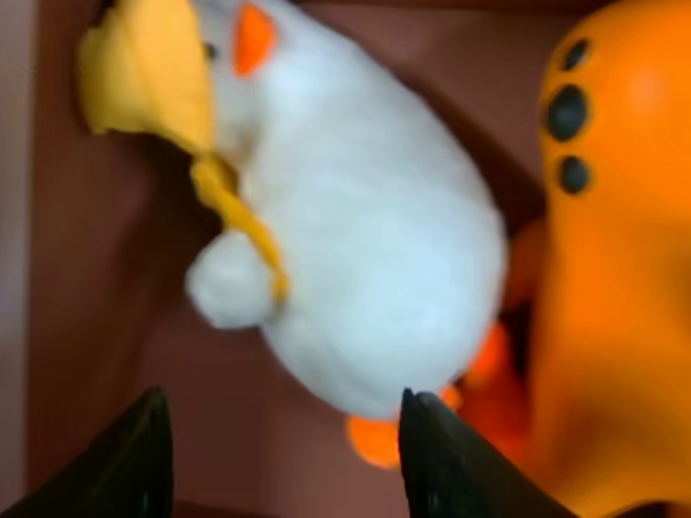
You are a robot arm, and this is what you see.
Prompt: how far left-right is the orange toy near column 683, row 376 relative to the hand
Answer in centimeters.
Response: right 8.5

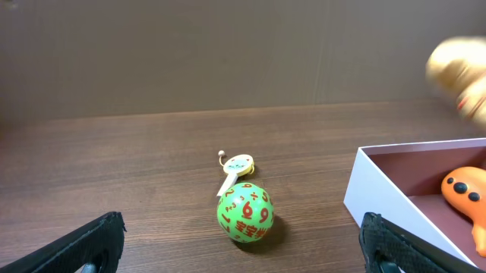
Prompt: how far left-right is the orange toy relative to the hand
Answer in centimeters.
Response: right 26.8

